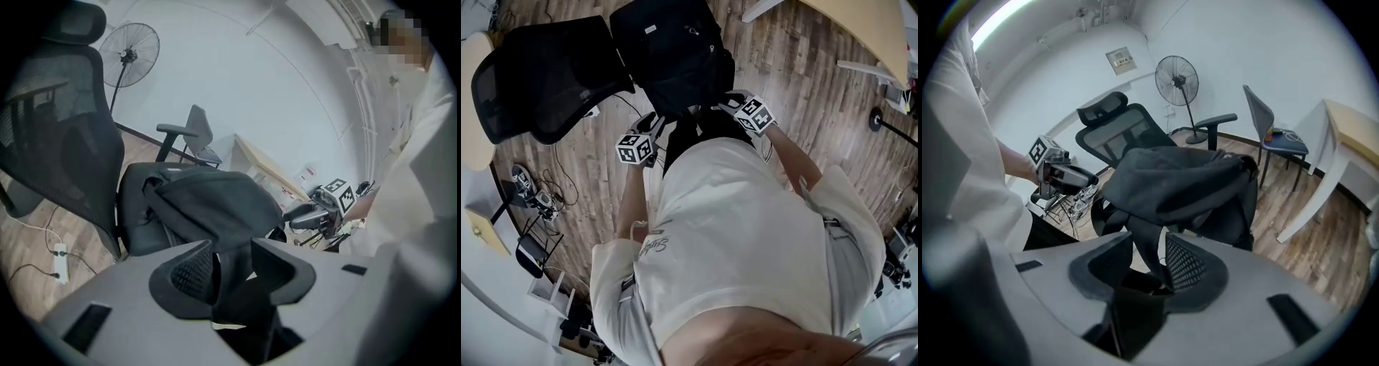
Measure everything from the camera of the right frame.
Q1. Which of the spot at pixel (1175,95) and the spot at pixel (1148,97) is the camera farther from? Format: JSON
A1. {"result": "spot at pixel (1148,97)"}

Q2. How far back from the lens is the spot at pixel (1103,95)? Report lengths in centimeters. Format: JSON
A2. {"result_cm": 168}

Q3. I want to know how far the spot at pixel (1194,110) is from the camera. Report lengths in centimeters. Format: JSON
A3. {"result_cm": 180}

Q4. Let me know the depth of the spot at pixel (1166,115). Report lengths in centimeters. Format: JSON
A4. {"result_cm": 230}

